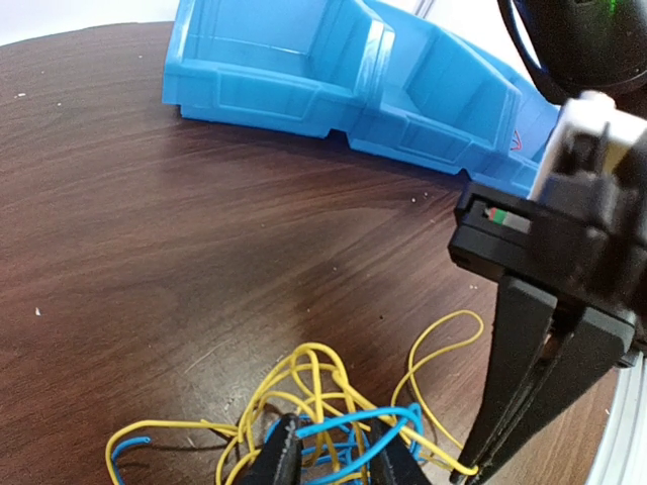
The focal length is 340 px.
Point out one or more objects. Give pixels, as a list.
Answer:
- blue bin [334, 76]

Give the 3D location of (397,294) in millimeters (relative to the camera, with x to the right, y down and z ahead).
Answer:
(42, 27, 215)

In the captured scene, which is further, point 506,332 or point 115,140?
point 115,140

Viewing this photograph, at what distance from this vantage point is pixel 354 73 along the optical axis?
0.239 meters

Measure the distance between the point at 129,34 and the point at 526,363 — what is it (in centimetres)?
50.4

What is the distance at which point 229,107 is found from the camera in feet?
0.754

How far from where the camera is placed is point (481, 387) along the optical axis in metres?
0.191

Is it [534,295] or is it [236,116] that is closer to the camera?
[534,295]

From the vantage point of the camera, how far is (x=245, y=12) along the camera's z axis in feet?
1.124

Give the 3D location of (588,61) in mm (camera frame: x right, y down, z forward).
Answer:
(92, -68, 84)

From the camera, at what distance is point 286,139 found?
27.7cm

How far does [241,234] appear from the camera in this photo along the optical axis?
200mm

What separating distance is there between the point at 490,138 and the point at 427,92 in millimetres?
146

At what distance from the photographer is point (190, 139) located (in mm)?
236

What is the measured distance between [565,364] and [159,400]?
158mm

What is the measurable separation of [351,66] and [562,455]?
1.117ft

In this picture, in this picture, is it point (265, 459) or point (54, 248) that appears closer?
point (265, 459)

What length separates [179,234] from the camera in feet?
0.603
